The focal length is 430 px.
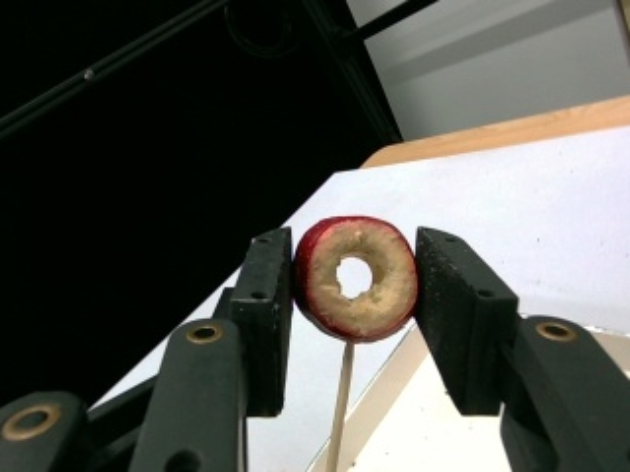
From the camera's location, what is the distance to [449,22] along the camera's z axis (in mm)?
1427

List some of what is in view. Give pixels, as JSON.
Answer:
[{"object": "ring-shaped red fruit slice", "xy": [384, 297]}]

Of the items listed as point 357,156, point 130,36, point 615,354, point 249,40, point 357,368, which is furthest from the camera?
point 357,156

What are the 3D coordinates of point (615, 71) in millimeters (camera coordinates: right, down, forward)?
(879, -482, 1235)

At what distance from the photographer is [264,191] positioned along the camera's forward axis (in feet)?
4.226

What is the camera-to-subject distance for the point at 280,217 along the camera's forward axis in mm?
1324

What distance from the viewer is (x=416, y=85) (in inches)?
63.24

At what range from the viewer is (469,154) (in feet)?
1.480

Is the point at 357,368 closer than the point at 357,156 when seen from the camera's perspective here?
Yes

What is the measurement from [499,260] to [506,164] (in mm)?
135

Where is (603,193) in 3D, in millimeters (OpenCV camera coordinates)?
(198, -29, 290)

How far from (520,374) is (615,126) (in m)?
0.396

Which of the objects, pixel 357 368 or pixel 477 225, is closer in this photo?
pixel 357 368

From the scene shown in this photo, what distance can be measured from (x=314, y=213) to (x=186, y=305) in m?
0.733

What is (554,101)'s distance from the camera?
1.366 m

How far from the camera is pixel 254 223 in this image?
4.183 ft

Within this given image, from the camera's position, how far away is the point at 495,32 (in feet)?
4.480

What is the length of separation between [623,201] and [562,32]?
4.156ft
